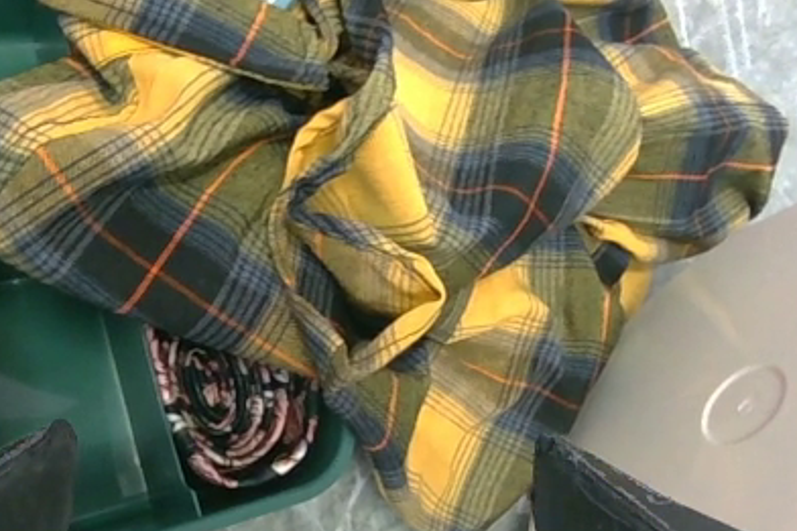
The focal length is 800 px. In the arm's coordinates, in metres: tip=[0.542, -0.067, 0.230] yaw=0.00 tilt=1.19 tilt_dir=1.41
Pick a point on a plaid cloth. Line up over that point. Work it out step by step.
Plaid cloth: pixel (405, 186)
Spot straight below the gripper: (136, 516)
Gap right in the image ≈ 0.064 m
Gap up in the image ≈ 0.106 m
Image right, in the arm's axes = (cos(yaw), sin(yaw)) = (cos(0.00), sin(0.00)) = (1.000, 0.000)
Image up, in the arm's axes = (-sin(yaw), cos(yaw)) = (0.000, 1.000)
Move = gap right · image right + gap up · image up = 0.064 · (1.000, 0.000) + 0.106 · (0.000, 1.000) = (0.064, 0.106) m
Target = tip + move = (0.542, -0.067) + (0.064, 0.106) = (0.606, 0.039) m
Distance to move = √(0.064² + 0.106²) = 0.124 m
Lined up before the move (within 0.02 m)? 0.124 ≥ 0.02, so no
